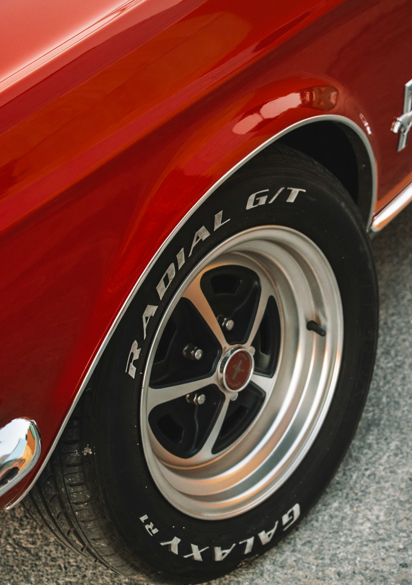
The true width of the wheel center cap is 2.3 inches.
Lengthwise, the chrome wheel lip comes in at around 15.2 inches.
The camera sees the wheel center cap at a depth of 45.5 inches.
